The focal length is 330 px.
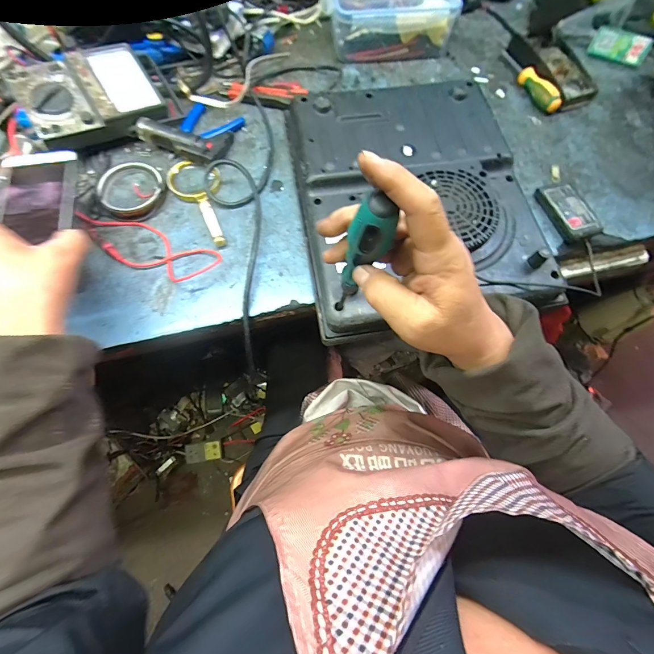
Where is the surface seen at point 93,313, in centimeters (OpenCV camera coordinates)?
(-27.9, -1.6, 39.9)

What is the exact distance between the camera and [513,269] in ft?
1.283

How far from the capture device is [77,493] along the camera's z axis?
26.6 cm

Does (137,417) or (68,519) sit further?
(137,417)

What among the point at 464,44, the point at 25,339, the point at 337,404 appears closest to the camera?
the point at 25,339

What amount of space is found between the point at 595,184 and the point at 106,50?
74.0 cm

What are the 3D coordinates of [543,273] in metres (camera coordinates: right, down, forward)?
(0.252, -0.063, 0.391)

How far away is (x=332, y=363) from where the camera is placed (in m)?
1.140

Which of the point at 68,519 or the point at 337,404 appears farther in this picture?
the point at 337,404

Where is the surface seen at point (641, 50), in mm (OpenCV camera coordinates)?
(570, -502, 605)

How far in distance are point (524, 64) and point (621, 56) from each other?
22.9 centimetres

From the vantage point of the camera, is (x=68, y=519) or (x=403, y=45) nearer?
(x=68, y=519)

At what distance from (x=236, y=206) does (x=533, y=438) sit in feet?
1.431

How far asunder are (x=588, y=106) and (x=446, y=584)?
735 mm

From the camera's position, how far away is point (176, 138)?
45.8cm

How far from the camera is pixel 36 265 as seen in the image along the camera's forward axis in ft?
0.915

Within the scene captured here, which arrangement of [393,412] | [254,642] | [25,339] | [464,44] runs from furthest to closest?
1. [464,44]
2. [393,412]
3. [25,339]
4. [254,642]

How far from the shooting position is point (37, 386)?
0.833ft

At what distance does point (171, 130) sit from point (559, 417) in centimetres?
56.3

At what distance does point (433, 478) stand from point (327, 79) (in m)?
0.616

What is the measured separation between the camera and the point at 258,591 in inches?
7.45

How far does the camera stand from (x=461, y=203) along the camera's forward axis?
0.407 metres

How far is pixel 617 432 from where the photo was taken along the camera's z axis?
12.55 inches
